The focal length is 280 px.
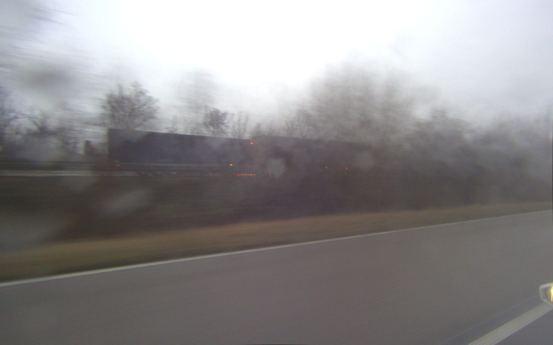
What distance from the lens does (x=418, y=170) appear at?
16104 mm

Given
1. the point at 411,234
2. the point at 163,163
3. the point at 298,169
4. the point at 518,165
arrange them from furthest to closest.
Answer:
the point at 163,163 → the point at 518,165 → the point at 298,169 → the point at 411,234

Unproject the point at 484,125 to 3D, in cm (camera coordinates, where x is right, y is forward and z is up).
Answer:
(1435, 1982, 331)

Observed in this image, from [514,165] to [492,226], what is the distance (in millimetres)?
17302

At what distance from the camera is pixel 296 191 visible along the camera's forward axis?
13284mm

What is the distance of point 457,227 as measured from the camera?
8.09m

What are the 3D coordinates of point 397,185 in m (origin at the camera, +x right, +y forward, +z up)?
(5.99, 14.32, -0.53)

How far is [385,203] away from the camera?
14.5 meters

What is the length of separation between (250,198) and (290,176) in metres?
1.96

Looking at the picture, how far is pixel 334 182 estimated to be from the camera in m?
12.8

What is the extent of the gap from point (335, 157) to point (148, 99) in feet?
31.5

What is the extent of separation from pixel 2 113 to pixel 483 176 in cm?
2343

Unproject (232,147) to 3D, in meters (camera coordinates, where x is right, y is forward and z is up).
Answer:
(-2.14, 13.22, 1.24)

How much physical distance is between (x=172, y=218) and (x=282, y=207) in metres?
3.92

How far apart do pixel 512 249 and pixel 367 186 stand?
7.68 m

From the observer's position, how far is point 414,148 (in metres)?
16.0

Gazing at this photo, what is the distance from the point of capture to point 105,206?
340 inches

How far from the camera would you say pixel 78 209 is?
325 inches

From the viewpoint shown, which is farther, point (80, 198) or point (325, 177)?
point (325, 177)

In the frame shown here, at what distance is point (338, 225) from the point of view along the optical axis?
337 inches

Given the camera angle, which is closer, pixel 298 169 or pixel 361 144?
pixel 298 169

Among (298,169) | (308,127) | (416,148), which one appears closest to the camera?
(298,169)

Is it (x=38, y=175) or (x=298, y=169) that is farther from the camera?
(x=298, y=169)
